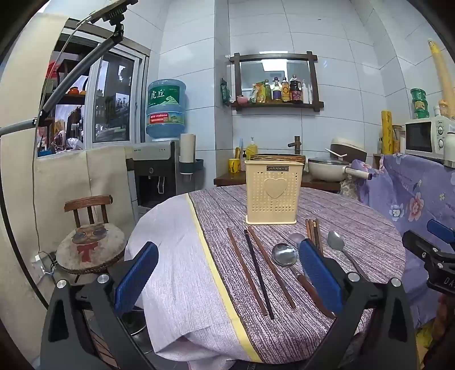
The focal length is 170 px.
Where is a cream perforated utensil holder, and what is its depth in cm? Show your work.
Pixel: (271, 192)
Opposite edges: (246, 192), (299, 192)
Apparent span = 299 - 246 = 53 px
Real span ≈ 12.9 cm
Distance = focal length * real span / apparent span = 170 * 12.9 / 53 = 41.4 cm
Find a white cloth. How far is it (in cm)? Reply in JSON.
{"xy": [171, 242], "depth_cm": 34.4}
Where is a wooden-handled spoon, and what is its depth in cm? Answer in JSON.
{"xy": [284, 255], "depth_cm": 26.7}
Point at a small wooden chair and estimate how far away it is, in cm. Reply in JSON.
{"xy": [91, 236], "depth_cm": 51.2}
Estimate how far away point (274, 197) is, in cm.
40.8
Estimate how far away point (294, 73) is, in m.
1.16
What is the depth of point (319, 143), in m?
1.25
